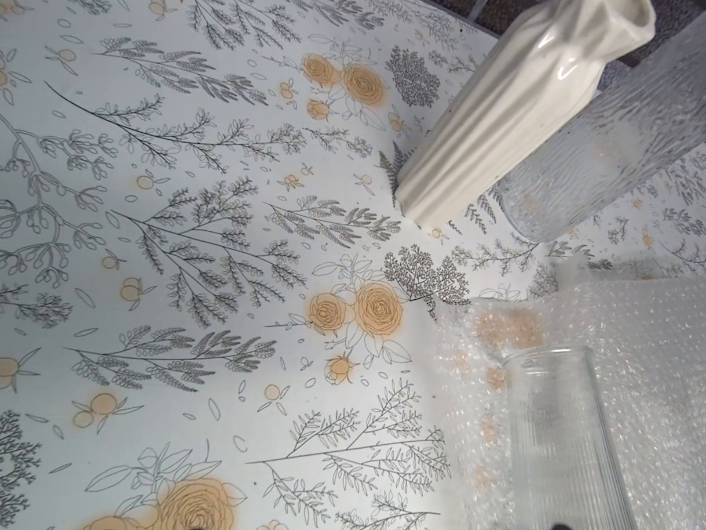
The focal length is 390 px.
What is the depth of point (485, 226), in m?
0.366
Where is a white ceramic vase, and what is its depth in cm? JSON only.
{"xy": [534, 82], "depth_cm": 20.5}
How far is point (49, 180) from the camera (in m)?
0.225
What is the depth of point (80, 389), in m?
0.207
